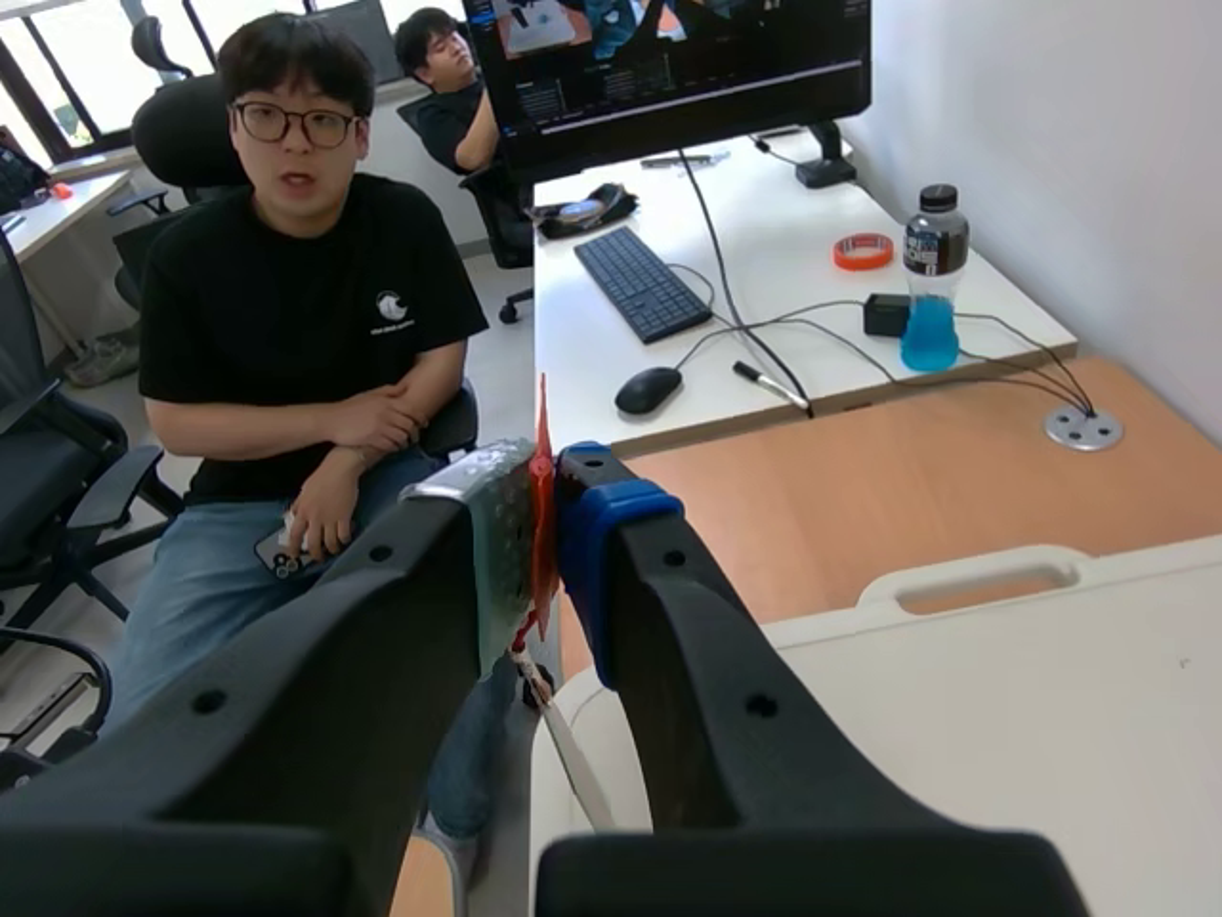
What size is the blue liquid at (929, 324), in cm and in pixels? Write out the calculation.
Real size ≈ 9.3 cm
Endpoints: (929, 297), (929, 371)
Size in the image = 371 − 297 = 74 px
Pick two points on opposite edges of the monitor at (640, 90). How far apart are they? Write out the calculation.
Real size ≈ 60.8 cm
Endpoints: (489, 90), (869, 90)
Size in the image = 869 − 489 = 380 px
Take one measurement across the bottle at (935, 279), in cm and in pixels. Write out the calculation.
Real size ≈ 22.8 cm
Endpoints: (932, 371), (939, 186)
Size in the image = √((939 − 932)² + (371 − 186)²) = 185 px
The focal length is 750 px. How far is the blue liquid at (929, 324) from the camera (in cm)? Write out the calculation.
Distance = focal length × real size / size in the image = 750 × 9.3 / 74 = 94.3 cm
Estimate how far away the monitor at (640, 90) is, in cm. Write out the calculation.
Distance = focal length × real size / size in the image = 750 × 60.8 / 380 = 120.0 cm
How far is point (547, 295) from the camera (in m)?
1.314
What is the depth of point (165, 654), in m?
1.039
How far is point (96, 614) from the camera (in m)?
1.968
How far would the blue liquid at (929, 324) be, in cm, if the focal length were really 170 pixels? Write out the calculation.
Distance = focal length × real size / size in the image = 170 × 9.3 / 74 = 21.4 cm
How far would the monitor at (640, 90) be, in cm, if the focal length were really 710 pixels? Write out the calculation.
Distance = focal length × real size / size in the image = 710 × 60.8 / 380 = 113.6 cm
